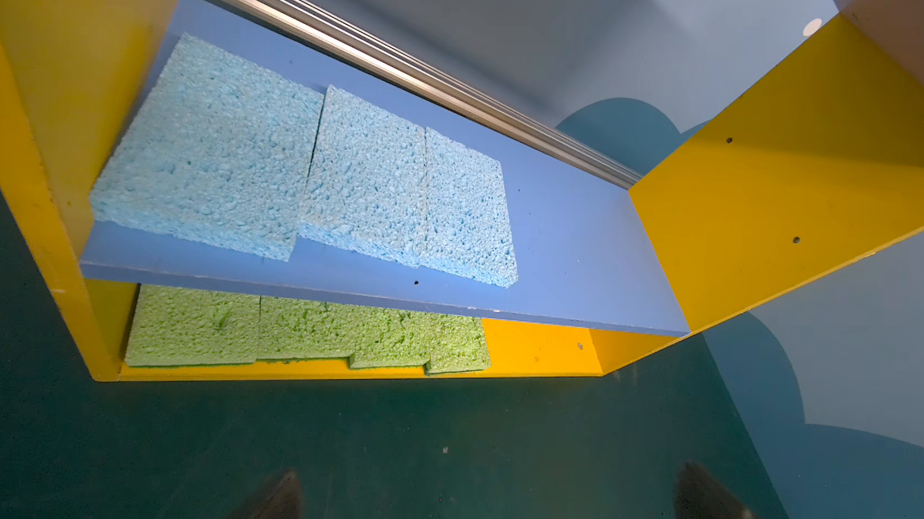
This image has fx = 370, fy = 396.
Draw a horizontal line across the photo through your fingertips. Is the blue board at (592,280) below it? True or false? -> False
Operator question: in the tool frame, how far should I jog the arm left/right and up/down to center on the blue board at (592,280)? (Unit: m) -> 0.104 m to the right and 0.082 m down
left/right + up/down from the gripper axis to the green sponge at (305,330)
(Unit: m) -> 0.138 m to the left and 0.083 m down
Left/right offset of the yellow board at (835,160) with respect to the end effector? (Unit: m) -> 0.319 m to the right
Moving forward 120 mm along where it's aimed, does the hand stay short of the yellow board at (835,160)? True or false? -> True
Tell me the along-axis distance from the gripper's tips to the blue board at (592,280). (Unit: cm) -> 24.9 cm
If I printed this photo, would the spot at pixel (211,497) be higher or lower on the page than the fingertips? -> Lower
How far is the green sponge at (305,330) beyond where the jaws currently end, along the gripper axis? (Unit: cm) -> 17.9 cm
